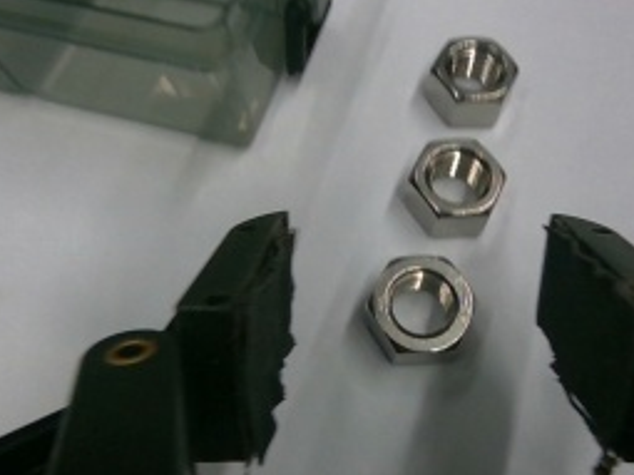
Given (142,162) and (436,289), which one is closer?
(436,289)

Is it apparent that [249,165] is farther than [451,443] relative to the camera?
Yes

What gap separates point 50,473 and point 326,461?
7.0cm

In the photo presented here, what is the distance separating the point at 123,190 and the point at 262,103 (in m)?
0.041

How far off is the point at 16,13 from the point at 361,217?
0.278 feet

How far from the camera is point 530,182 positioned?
0.440 feet

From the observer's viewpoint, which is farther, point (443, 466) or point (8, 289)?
point (8, 289)

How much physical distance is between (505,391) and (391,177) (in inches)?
2.30

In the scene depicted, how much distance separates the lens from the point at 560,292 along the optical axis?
0.088 m

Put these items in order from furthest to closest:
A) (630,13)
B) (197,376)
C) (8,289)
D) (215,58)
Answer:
(630,13)
(8,289)
(215,58)
(197,376)

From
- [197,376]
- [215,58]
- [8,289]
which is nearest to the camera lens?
[197,376]

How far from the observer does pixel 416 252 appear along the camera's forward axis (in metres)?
0.129

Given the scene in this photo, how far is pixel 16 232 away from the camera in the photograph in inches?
5.42

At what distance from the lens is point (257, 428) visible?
0.078 meters

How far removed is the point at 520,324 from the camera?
12.0cm

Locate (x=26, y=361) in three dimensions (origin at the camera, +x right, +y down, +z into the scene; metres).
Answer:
(-0.063, 0.027, 0.124)

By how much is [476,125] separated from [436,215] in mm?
35

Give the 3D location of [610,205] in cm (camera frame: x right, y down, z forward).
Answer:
(7.5, -0.8, 13.0)

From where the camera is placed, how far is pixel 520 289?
0.403ft

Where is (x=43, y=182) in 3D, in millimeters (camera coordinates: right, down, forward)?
(-69, -14, 143)

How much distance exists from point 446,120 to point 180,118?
2.70 inches

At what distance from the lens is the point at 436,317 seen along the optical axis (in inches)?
4.79

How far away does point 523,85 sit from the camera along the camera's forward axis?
0.147 metres
